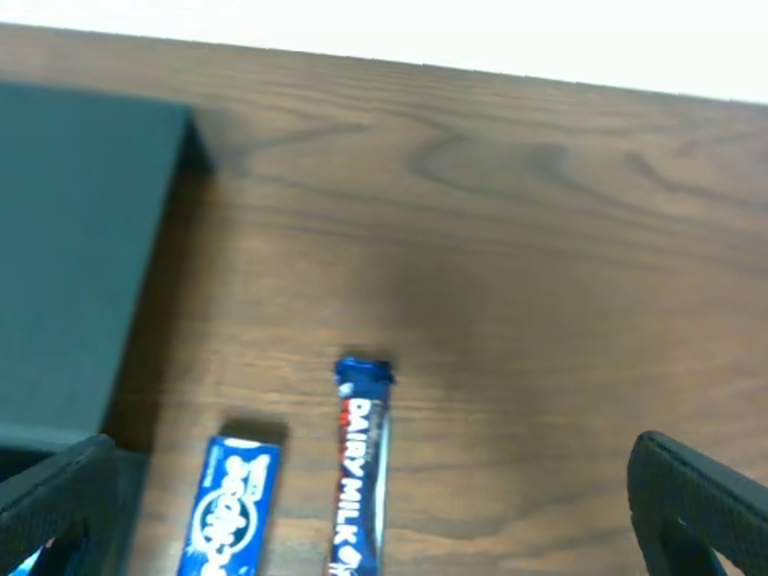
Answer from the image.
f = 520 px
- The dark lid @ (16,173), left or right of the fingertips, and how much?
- left by 7.0 inches
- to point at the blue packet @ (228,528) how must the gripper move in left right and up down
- left by 2.8 inches, then down by 6.0 inches
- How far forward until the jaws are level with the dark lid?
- around 7.3 inches
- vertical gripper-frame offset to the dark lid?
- up by 0.6 inches
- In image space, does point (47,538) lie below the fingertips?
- yes
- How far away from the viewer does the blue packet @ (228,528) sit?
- around 10.4 inches
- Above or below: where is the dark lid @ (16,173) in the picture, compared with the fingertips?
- above
